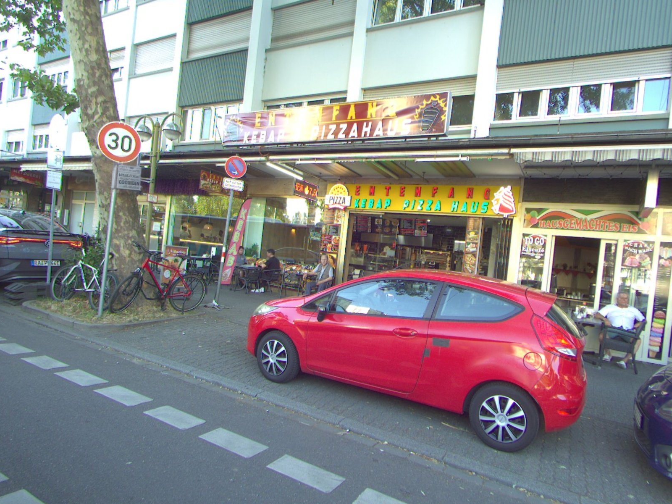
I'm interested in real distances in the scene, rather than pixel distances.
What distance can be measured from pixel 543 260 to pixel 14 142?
84.6ft

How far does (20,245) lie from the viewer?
8081 millimetres

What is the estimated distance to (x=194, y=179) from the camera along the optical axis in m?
14.1

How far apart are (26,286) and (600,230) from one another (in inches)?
430

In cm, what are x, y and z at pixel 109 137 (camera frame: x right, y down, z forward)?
(-344, -167, 646)

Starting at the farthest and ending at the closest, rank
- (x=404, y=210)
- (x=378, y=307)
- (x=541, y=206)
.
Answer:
(x=404, y=210) > (x=541, y=206) > (x=378, y=307)

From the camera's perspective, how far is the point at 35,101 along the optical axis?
282 inches

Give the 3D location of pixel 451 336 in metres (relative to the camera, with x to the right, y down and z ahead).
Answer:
(1.07, 0.75, 3.80)

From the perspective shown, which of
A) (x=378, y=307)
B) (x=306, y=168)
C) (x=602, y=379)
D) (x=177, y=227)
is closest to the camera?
(x=378, y=307)

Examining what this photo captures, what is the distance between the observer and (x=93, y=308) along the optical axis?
6766 millimetres

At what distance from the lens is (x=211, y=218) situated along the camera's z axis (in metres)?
22.2

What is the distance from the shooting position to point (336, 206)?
11.3 meters

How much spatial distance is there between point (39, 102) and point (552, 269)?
393 inches

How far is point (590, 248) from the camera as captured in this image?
40.1 feet

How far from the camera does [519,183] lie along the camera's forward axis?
29.5 feet

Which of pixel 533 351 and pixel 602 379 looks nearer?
pixel 533 351

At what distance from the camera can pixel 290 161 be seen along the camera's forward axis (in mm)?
9883

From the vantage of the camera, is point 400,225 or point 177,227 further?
point 177,227

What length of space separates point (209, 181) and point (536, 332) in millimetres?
10168

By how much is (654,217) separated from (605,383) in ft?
11.9

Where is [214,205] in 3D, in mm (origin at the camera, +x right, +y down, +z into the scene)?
(-5340, -1967, 18476)

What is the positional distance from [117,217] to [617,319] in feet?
29.5

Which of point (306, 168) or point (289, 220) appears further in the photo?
point (289, 220)
